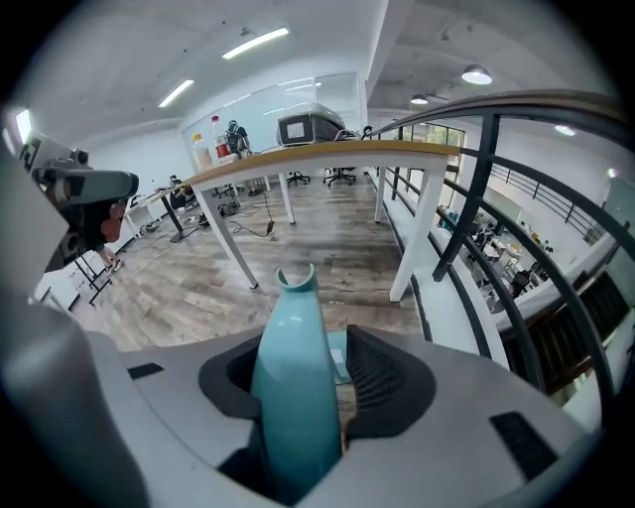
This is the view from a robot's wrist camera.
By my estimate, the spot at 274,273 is 43 inches from the camera.
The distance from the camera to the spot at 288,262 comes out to 45 inches.
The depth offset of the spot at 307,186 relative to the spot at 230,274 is 68 inches.
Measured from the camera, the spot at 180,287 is 42 inches away.
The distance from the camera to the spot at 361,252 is 45 inches.
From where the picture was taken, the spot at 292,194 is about 98 inches away.
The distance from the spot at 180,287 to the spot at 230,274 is 22 inches.
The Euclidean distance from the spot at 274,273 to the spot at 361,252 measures 27 inches.
